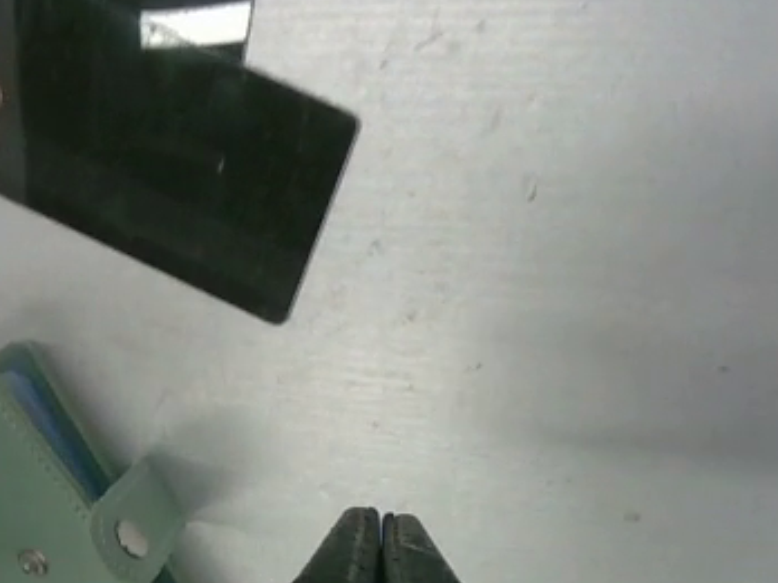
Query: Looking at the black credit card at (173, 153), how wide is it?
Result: Approximately 5.2 centimeters.
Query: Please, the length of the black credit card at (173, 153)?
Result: close to 8.3 centimeters
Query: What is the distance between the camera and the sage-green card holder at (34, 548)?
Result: About 22.6 centimeters.
